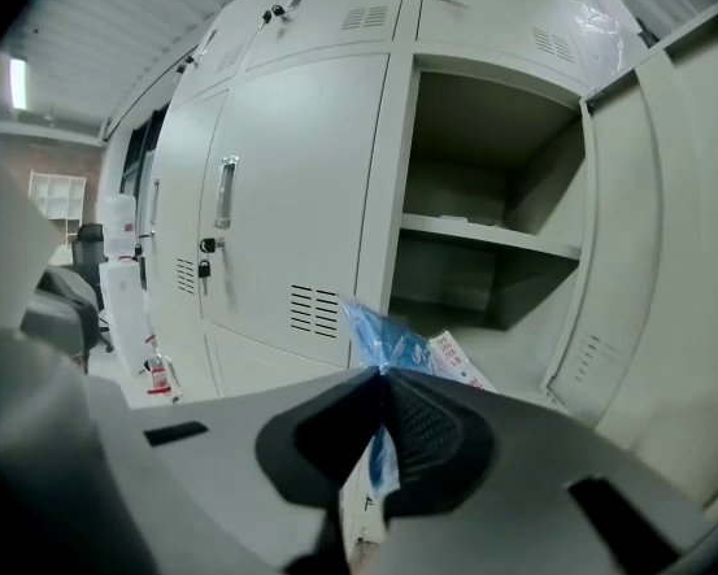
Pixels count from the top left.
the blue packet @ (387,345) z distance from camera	126 millimetres
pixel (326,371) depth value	264 millimetres
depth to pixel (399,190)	196 millimetres
